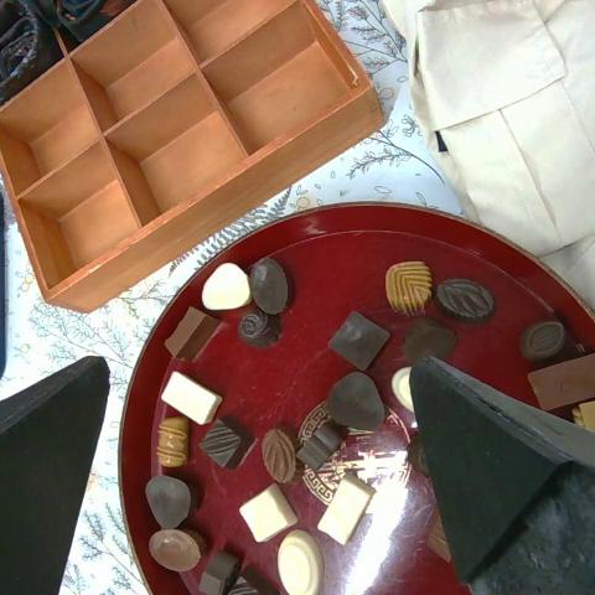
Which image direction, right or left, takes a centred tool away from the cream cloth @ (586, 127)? Left.
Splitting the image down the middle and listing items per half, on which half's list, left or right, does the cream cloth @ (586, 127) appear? Right.
